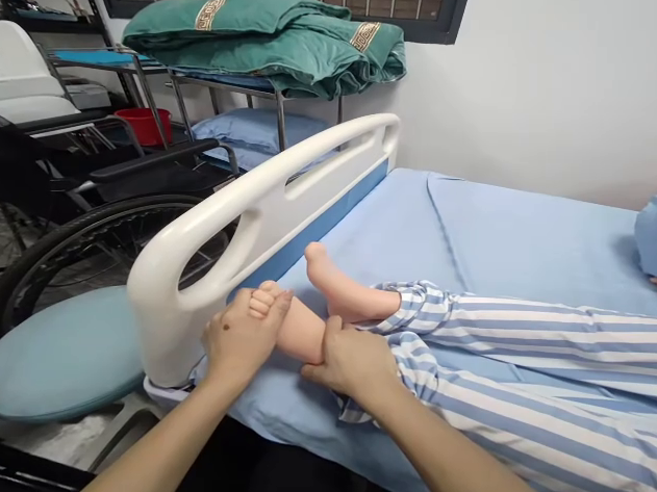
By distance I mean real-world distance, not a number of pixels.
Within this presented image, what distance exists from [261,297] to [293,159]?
258mm

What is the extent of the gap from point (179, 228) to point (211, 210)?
41 millimetres

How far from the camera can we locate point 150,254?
0.355m

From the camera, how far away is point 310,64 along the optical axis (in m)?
0.789

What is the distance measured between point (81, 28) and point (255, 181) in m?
2.088

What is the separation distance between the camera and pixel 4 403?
558 mm

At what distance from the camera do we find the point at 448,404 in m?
0.373

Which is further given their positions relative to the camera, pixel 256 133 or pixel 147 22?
pixel 256 133

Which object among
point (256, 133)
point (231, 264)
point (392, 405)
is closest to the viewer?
point (392, 405)

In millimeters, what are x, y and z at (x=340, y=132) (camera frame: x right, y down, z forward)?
(22, -281, 568)

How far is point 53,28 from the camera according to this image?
1.484 metres

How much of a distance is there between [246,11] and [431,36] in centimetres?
64.5

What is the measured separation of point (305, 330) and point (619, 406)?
0.422 metres

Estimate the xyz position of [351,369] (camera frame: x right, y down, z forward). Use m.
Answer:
(0.027, 0.172, 0.387)

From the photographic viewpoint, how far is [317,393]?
18.31 inches

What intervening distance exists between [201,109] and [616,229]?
6.655 feet

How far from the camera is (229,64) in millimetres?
966

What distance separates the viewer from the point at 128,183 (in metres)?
0.992

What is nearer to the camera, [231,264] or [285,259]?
[231,264]

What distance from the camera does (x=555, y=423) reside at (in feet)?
1.134

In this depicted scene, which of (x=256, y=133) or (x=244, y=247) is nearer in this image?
(x=244, y=247)

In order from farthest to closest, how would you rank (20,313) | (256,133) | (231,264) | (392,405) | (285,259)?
1. (256,133)
2. (20,313)
3. (285,259)
4. (231,264)
5. (392,405)

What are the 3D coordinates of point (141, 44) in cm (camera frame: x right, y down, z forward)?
(-67.0, -95.0, 108.0)
